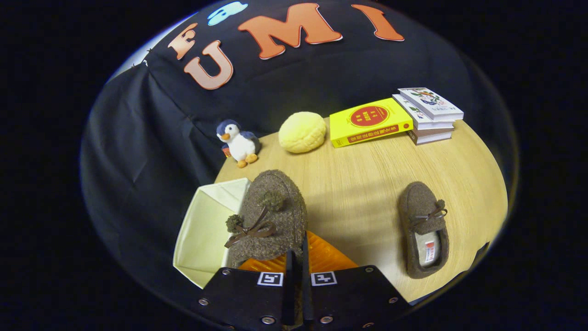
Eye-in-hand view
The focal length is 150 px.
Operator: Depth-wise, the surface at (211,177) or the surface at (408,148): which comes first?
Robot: The surface at (408,148).
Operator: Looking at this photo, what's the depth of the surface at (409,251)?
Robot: 162 mm.
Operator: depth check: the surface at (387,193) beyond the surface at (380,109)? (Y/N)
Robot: N.
